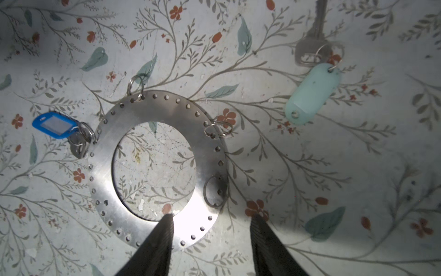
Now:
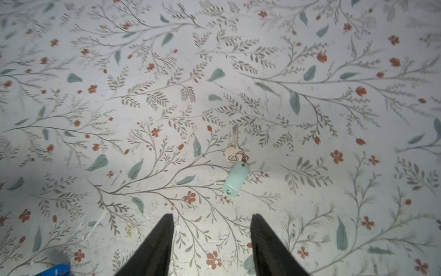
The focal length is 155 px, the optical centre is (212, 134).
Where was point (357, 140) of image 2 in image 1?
out of view
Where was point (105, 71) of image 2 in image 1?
out of view
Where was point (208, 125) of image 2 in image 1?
[268, 0]
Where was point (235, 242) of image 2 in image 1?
[295, 193]
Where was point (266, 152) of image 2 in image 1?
[382, 48]
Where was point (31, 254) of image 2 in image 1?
[28, 166]
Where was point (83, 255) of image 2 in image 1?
[83, 176]
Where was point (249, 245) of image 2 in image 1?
[317, 200]
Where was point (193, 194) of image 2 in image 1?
[233, 115]
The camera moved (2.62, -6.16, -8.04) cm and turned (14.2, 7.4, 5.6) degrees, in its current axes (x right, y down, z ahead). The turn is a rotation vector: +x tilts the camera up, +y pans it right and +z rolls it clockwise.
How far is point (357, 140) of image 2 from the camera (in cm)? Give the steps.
Same point in image 1: out of view, so can't triangulate
Depth by eye ≈ 21.6 cm
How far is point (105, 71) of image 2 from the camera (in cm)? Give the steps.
Same point in image 1: out of view, so can't triangulate
Depth by eye ≈ 27.8 cm
